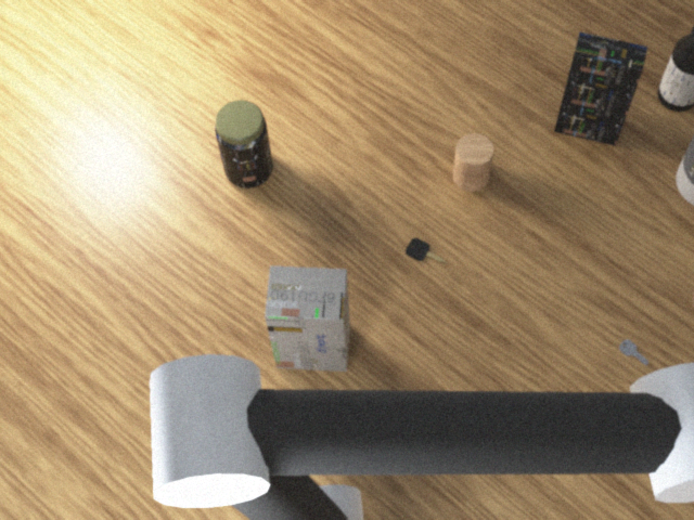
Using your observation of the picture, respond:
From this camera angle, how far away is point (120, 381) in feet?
4.620

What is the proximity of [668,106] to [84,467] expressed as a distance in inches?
36.30

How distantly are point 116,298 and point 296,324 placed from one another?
0.303 m

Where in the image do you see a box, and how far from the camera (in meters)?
(600, 88), 1.442 meters

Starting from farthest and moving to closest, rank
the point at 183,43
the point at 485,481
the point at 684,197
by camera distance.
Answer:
1. the point at 183,43
2. the point at 684,197
3. the point at 485,481

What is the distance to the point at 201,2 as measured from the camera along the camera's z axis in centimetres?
167.3

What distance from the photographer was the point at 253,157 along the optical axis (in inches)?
57.38

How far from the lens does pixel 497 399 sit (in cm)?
86.6

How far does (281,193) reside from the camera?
152.4 centimetres

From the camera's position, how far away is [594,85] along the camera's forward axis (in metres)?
1.439

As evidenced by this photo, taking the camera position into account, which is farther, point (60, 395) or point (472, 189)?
point (472, 189)

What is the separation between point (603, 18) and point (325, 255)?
55.7cm

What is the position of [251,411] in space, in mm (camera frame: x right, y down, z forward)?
(-71, 111, 825)

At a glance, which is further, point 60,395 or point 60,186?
point 60,186

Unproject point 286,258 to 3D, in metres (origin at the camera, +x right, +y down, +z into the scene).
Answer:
(-0.079, -0.002, 1.480)

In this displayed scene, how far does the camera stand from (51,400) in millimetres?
1400

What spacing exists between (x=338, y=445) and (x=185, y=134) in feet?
2.734

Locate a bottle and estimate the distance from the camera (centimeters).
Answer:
(688, 68), 148.1 centimeters

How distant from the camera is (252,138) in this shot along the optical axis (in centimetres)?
142.4

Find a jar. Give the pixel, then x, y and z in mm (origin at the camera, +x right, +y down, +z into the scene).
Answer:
[243,143], at (-132, -148, 1427)
